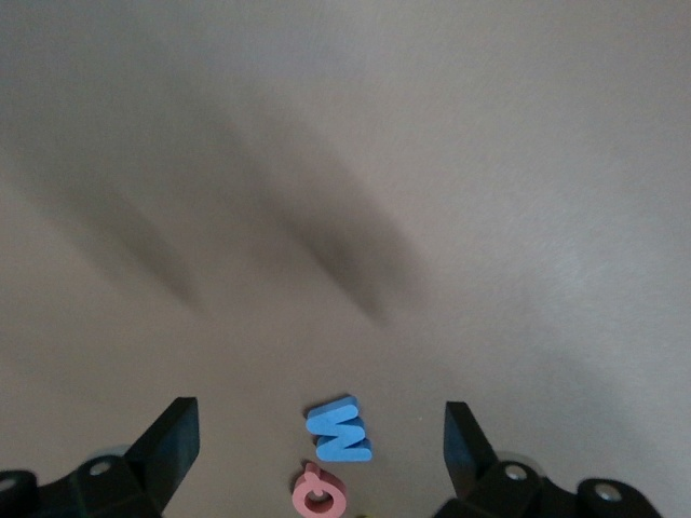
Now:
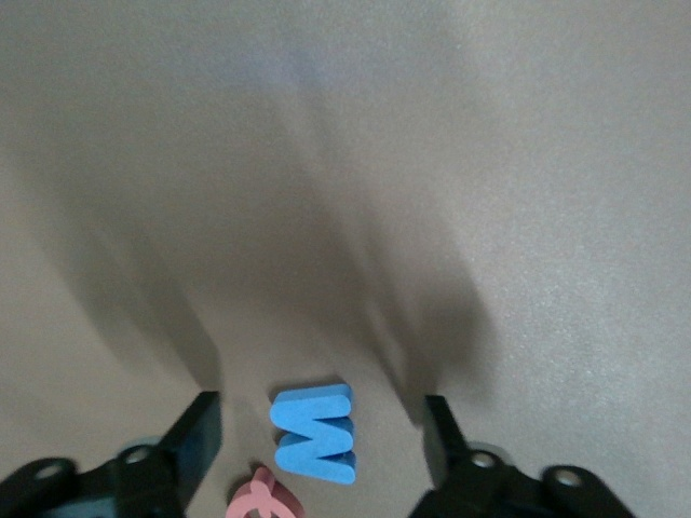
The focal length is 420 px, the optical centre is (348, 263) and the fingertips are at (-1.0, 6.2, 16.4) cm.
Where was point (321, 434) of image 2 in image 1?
[343, 432]
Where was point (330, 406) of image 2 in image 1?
[346, 412]
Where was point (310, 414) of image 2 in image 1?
[333, 421]
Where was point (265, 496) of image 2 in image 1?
[315, 481]
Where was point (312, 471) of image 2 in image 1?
[343, 457]
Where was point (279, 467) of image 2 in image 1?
[320, 460]
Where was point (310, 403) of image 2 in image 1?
[332, 413]
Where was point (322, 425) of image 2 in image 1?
[342, 426]
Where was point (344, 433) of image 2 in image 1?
[358, 428]
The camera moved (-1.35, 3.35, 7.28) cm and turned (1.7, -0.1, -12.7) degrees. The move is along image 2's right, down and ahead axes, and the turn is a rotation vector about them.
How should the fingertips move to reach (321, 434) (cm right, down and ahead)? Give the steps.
Same point in image 1: (343, 432)
Lens distortion: small
Corrected for the turn = (343, 432) rotated by (-1.7, 0.1, 12.7) degrees = (305, 441)
Parallax in x = 305 - 321 = -16 px
Pixels from centre = 305 - 348 = -43 px
Depth = (focal length * move right - pixels from centre * move ahead) / parallax = (420 * (-1.35) - (-43) * 7.28) / (-16) = (-567 - (-313.04)) / (-16) = -253.96 / (-16) = 15.9 cm
Right of the camera = (x - centre x) * depth / focal length = (321 - 348) * 15.9 / 420 = -1.0 cm
Down from the camera = (y - centre y) * depth / focal length = (434 - 263) * 15.9 / 420 = 6.5 cm
Offset = (right, down, depth) - fingertips = (-1.0, 6.5, 15.9) - (-1.0, 6.2, 16.4) = (0.0, 0.3, -0.5) cm
Is that point where the fingertips would close? yes
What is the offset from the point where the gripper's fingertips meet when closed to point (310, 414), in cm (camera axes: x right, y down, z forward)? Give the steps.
Same point in image 1: (333, 421)
Lens distortion: small
Corrected for the turn = (333, 421) rotated by (-1.7, 0.1, 12.7) degrees = (297, 428)
Parallax in y = 428 - 414 = 14 px
Pixels from centre = 428 - 263 = 165 px
Depth = (focal length * move down - pixels from centre * move ahead) / parallax = (420 * 3.35 - 165 * 7.28) / 14 = (1407 - 1201.2) / 14 = 205.8 / 14 = 14.7 cm
Right of the camera = (x - centre x) * depth / focal length = (310 - 348) * 14.7 / 420 = -1.3 cm
Down from the camera = (y - centre y) * depth / focal length = (414 - 263) * 14.7 / 420 = 5.3 cm
Offset = (right, down, depth) - fingertips = (-1.3, 5.3, 14.7) - (-1.0, 6.2, 16.4) = (-0.3, -0.9, -1.7) cm
Is that point where the fingertips would close? yes
